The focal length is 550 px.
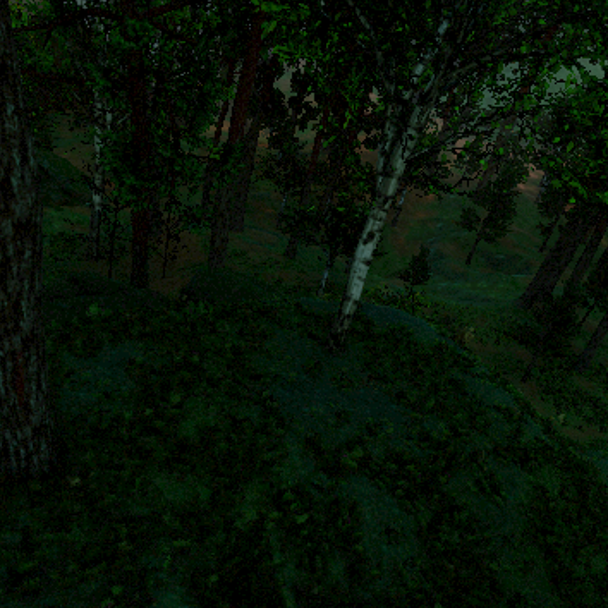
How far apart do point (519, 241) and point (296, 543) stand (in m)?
51.8

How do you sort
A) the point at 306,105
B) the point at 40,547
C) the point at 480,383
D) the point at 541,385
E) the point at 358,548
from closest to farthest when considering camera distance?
1. the point at 40,547
2. the point at 358,548
3. the point at 480,383
4. the point at 541,385
5. the point at 306,105

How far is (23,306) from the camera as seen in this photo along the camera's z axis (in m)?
7.64

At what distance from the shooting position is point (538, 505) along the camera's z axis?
548 inches

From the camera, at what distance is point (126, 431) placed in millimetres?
10322

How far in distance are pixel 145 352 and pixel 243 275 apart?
878 cm

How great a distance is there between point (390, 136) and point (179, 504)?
30.1ft

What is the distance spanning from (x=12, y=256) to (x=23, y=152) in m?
1.36

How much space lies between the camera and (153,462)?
9.88m

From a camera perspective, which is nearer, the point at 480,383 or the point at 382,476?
the point at 382,476

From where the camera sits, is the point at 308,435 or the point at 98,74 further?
the point at 98,74

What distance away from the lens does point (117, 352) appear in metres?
12.6

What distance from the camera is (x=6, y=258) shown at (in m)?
7.18

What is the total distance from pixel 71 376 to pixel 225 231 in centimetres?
2029

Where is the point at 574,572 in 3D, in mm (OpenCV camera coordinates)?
(7020, 6992, 13534)

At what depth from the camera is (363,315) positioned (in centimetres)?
1753

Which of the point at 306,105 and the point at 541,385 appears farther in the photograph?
the point at 306,105

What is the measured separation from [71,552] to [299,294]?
28060mm

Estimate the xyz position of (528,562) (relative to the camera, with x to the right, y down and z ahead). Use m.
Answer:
(5.47, 6.32, 12.73)

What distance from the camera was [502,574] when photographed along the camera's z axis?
40.0 feet

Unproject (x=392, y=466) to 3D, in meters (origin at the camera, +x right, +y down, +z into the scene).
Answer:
(1.99, 3.70, 12.05)

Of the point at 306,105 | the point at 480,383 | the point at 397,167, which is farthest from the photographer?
the point at 306,105

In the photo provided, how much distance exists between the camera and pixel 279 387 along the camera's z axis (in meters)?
12.9
